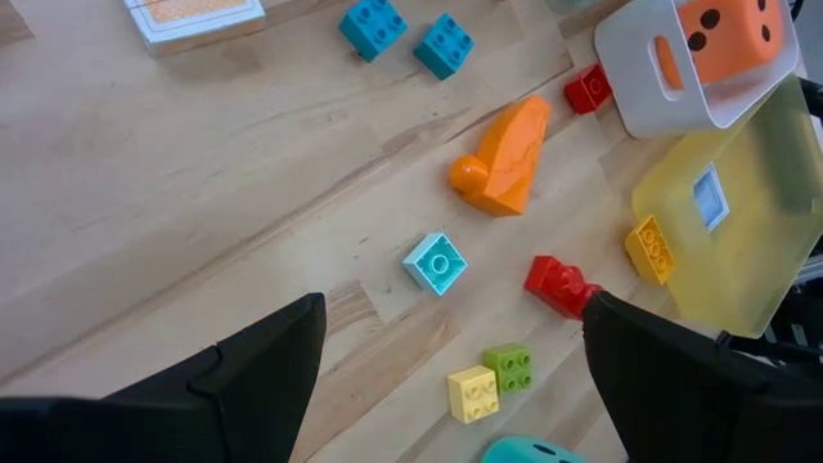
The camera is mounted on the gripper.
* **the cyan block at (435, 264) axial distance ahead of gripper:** 18 cm
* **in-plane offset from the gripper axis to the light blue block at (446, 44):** right: 1 cm and up: 8 cm
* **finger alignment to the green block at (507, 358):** right: 6 cm and down: 14 cm
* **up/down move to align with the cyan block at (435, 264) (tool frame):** down: 7 cm
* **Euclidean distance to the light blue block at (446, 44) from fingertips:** 25 cm
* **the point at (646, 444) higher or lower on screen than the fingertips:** lower
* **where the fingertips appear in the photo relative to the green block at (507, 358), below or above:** above
